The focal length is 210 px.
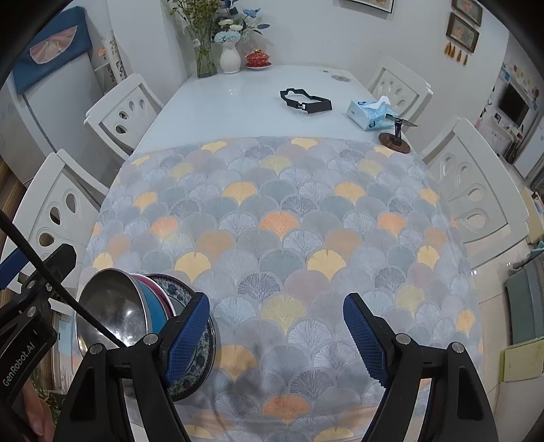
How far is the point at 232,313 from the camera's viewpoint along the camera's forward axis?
0.26 m

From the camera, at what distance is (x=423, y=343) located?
22.2 centimetres

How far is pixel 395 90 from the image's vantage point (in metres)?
0.54

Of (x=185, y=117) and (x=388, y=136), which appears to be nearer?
(x=388, y=136)

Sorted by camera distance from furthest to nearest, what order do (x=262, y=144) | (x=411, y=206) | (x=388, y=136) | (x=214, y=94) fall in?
(x=214, y=94)
(x=388, y=136)
(x=262, y=144)
(x=411, y=206)

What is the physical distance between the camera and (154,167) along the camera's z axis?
0.38 metres

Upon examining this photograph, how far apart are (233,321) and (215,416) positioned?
14.0cm

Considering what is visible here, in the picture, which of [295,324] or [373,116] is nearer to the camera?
[295,324]

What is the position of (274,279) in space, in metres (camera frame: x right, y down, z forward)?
(0.001, 0.051, 0.277)

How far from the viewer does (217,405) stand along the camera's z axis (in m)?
0.20

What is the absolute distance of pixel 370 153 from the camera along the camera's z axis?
393 mm

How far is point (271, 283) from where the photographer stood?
0.27 metres

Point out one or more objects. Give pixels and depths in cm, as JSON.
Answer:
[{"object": "steel bowl", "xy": [112, 309], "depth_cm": 15.7}, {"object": "blue bowl", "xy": [153, 313], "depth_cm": 14.8}, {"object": "fan-patterned cloth", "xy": [272, 238], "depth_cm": 30.5}, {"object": "blue-and-white patterned plate", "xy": [201, 367], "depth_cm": 20.5}]

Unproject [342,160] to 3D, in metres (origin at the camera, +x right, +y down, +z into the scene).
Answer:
(0.138, -0.160, 0.380)

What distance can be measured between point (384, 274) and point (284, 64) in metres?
1.00

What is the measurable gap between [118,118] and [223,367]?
749 mm

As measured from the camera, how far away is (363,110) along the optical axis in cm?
43.1

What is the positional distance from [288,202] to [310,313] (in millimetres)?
176
